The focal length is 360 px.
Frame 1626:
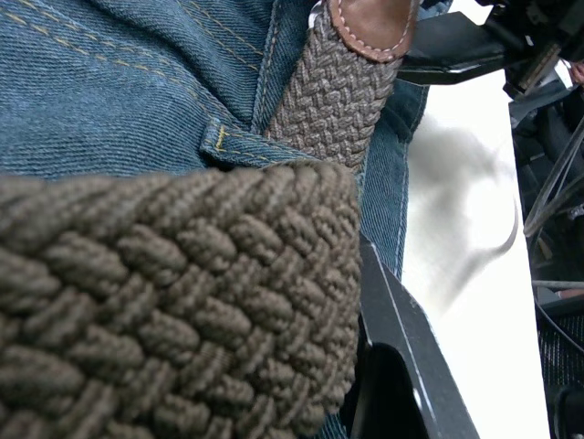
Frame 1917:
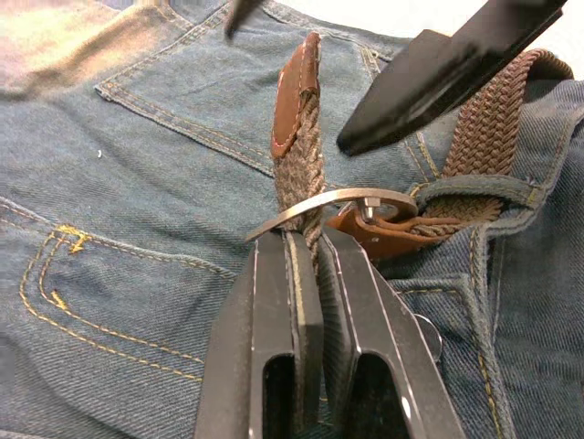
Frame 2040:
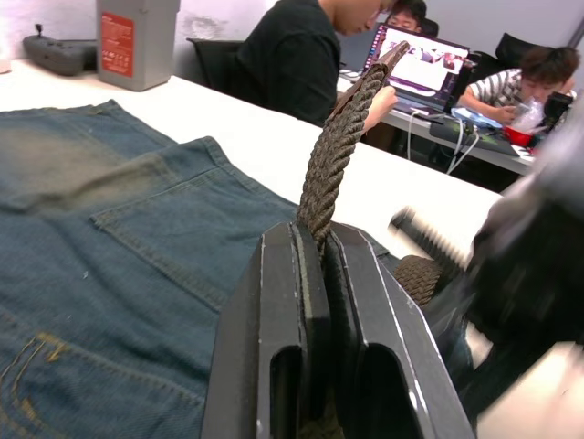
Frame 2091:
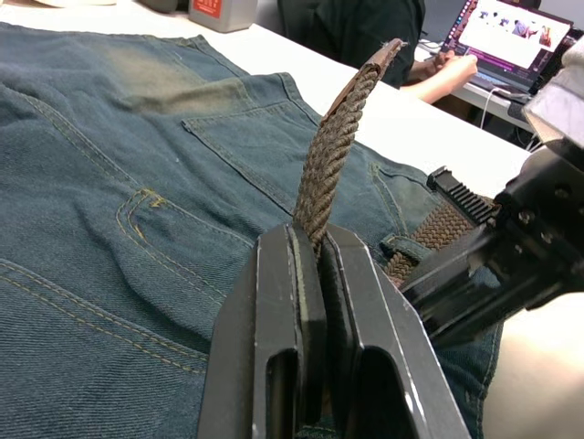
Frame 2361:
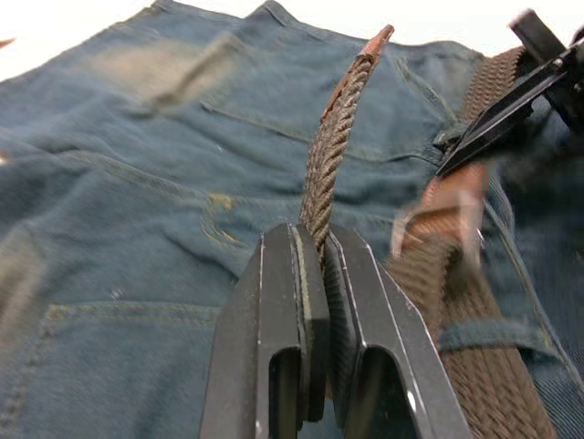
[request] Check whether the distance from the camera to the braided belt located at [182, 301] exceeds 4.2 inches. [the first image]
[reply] No
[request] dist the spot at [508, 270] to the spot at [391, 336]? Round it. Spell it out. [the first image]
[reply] Eight inches
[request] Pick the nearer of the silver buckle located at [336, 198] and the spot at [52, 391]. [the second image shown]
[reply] The silver buckle located at [336, 198]
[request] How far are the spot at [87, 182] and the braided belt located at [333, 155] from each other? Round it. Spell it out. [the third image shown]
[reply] Twelve inches
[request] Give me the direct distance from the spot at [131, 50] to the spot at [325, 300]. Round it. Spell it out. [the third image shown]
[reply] Twenty-four inches
